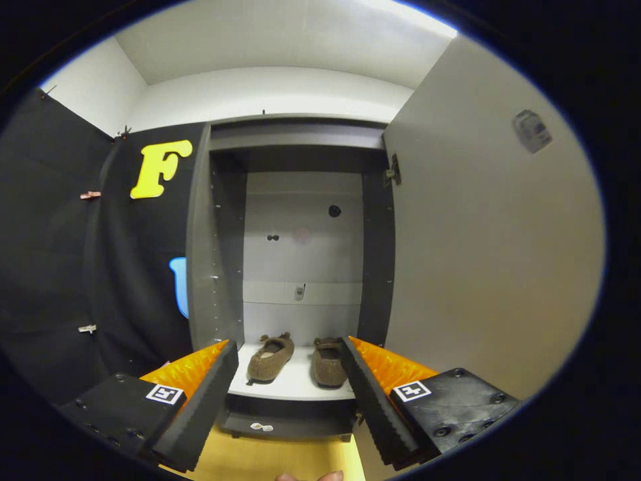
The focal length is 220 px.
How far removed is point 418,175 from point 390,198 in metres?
0.117

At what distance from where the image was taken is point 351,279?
61.9cm

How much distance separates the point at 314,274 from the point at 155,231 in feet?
1.970

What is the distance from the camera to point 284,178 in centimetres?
62.2

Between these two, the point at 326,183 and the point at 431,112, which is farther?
the point at 326,183

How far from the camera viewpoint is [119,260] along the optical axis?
550mm

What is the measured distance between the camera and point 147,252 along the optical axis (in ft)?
2.016

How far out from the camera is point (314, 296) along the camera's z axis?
0.606 metres

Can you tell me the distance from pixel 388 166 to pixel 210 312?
1.518 ft

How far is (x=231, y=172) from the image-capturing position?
46.4 centimetres

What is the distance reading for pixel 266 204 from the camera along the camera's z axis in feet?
2.010

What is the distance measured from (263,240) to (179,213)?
370 millimetres

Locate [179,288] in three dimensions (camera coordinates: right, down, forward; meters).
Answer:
(-0.491, 0.191, 0.636)

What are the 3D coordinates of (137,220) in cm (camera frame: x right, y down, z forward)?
(-68.9, -9.7, 61.6)

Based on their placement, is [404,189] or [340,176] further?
[340,176]

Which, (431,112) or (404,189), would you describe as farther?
(404,189)

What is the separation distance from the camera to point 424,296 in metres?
0.267
